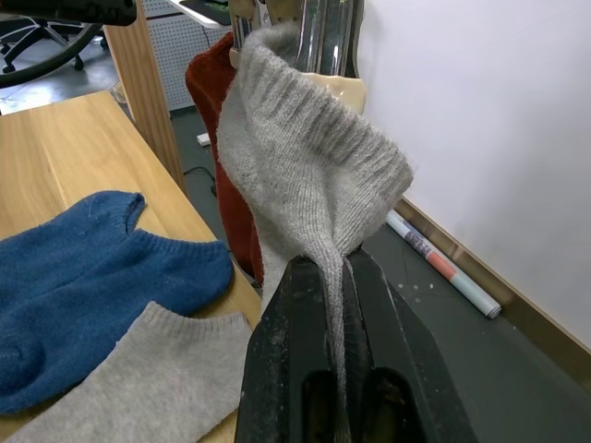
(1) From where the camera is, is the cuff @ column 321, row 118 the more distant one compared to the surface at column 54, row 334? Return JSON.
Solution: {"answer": false}
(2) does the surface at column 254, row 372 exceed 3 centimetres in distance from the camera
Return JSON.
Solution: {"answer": true}
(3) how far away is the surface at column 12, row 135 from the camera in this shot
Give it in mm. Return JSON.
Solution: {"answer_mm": 439}
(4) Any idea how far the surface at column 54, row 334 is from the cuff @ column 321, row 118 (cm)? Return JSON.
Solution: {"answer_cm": 24.7}
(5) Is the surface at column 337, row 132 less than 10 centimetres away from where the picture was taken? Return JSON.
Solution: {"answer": true}
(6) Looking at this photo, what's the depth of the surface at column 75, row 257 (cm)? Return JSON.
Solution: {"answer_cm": 28.8}
